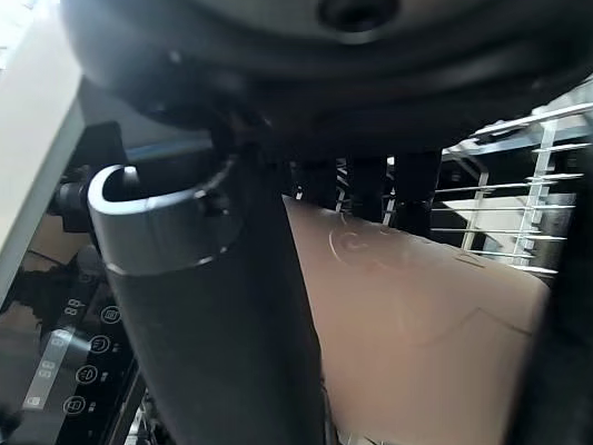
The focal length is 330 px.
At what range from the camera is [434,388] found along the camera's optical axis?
0.08 metres

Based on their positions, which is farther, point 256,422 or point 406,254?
point 406,254

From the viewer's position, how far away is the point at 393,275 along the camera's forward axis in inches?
3.55

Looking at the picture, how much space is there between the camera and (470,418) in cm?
8.4

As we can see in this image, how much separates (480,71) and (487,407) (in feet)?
0.27

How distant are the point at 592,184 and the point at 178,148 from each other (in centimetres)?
8.3

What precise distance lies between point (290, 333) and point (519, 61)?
0.06 metres

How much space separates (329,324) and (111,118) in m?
0.06

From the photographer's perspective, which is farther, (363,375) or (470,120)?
(363,375)

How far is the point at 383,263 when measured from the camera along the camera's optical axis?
0.301 ft

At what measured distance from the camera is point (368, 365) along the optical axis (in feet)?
0.28

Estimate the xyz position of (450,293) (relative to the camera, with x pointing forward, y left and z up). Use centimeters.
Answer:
(8.9, -4.2, -1.9)

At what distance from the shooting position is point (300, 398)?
0.230 feet

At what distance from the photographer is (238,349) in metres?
0.06

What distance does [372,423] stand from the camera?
85 millimetres

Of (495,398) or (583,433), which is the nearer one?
(583,433)

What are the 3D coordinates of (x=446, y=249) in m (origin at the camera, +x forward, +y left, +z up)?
(0.099, -0.046, -0.008)
